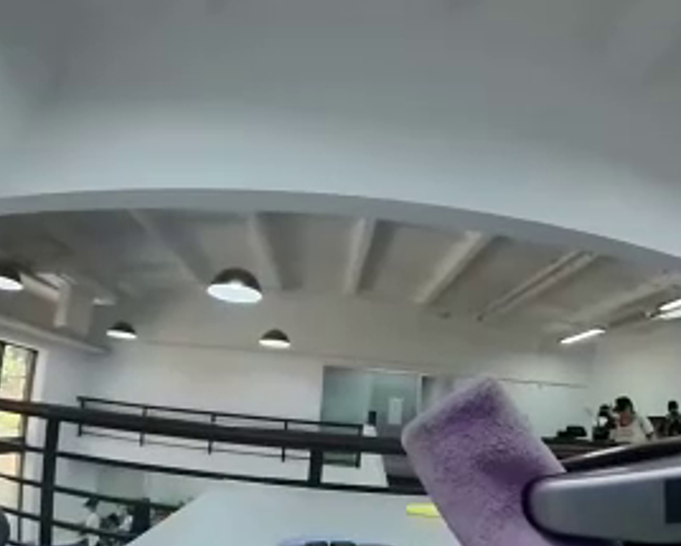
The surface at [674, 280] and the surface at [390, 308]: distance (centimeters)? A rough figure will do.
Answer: 491 cm.
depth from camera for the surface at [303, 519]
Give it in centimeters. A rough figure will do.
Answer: 101 cm.
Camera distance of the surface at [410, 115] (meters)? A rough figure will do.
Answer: 2.31 m.
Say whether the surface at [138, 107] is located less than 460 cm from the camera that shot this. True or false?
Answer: True.
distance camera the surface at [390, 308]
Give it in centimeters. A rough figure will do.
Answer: 762 cm.
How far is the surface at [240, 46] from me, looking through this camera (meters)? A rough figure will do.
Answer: 2.46 m.
